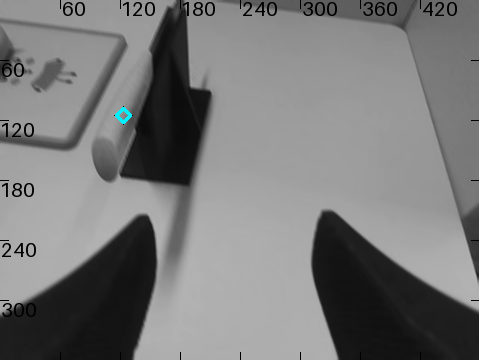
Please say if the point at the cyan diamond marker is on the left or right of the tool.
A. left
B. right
A

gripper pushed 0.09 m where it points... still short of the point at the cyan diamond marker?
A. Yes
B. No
A

